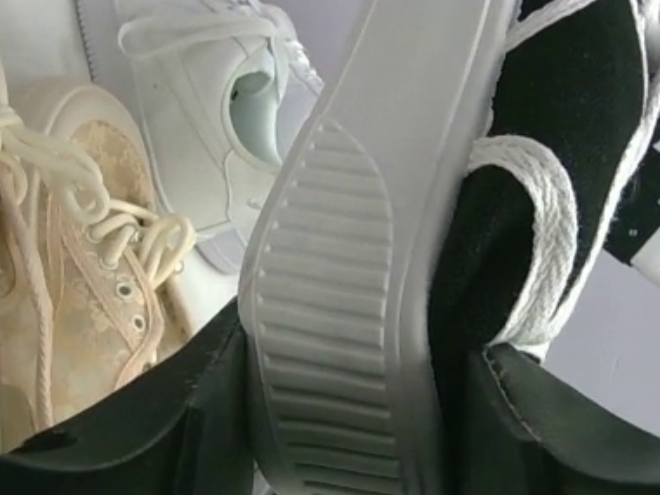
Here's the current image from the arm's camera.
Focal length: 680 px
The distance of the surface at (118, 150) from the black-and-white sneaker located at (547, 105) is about 11.3 inches.
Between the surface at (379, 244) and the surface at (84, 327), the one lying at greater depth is the surface at (84, 327).
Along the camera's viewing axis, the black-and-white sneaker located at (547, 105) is 5.1 inches out.
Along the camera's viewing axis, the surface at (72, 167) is 10.4 inches out.
